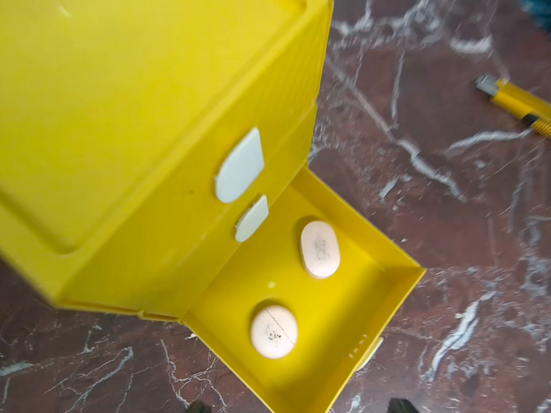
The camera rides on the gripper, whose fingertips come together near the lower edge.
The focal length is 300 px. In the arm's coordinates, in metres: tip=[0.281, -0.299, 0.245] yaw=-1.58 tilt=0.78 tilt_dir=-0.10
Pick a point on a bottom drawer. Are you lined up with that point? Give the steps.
Bottom drawer: at (341, 308)
Where the gripper would land if lowered straight down: (278, 364)
Gap right in the picture ~ 0.069 m
Gap up in the picture ~ 0.056 m
Picture right, in the arm's axes = (cos(yaw), sin(yaw)) = (cos(-1.58), sin(-1.58)) = (-0.009, -1.000)
Picture up, in the arm's axes = (-sin(yaw), cos(yaw)) = (1.000, -0.009)
Move = gap right * picture right + gap up * picture up = 0.069 * (-0.009, -1.000) + 0.056 * (1.000, -0.009) = (0.055, -0.070) m
Goal = tip + move = (0.281, -0.299) + (0.055, -0.070) = (0.336, -0.369) m
Length of the move = sqrt(0.055**2 + (-0.070)**2) = 0.089 m
Lined up (within 0.02 m)? 0.089 >= 0.02, so no
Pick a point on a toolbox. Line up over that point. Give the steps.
Toolbox: at (100, 115)
Where the gripper would land if lowered straight down: (278, 364)
Gap right in the picture ~ -0.089 m
Gap up in the picture ~ 0.111 m
Picture right, in the arm's axes = (cos(yaw), sin(yaw)) = (cos(-1.58), sin(-1.58)) = (-0.009, -1.000)
Picture up, in the arm's axes = (-sin(yaw), cos(yaw)) = (1.000, -0.009)
Move = gap right * picture right + gap up * picture up = -0.089 * (-0.009, -1.000) + 0.111 * (1.000, -0.009) = (0.112, 0.088) m
Goal = tip + move = (0.281, -0.299) + (0.112, 0.088) = (0.393, -0.211) m
Length of the move = sqrt(0.112**2 + 0.088**2) = 0.142 m
Lined up already (within 0.02 m)? 0.142 >= 0.02, so no
